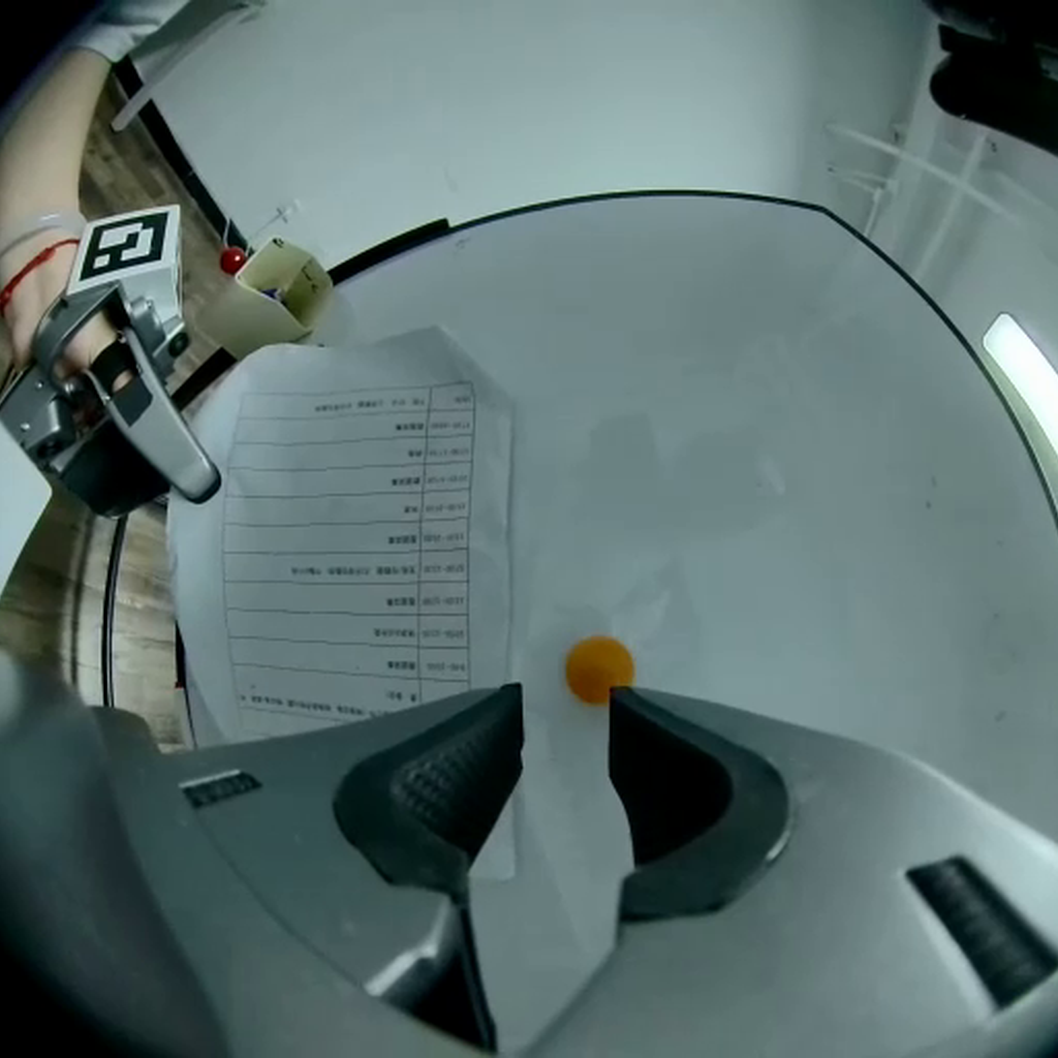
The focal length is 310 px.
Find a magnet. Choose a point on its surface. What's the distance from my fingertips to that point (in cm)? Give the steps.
Where the fingertips would meet: pixel (540, 675), depth ≈ 10.7 cm
Magnet: pixel (600, 666), depth ≈ 12.8 cm
Ahead = object depth - fingertip depth = 12.8 - 10.7 = 2.1 cm
Right of the fingertips ≈ 2.4 cm
Down from the fingertips ≈ 0.7 cm
Total distance = √(ahead² + right² + down²) = √(2.1² + 2.4² + 0.7²) = 3.3 cm
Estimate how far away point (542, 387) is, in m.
0.188
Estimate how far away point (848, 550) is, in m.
0.137
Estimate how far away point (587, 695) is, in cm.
12.6
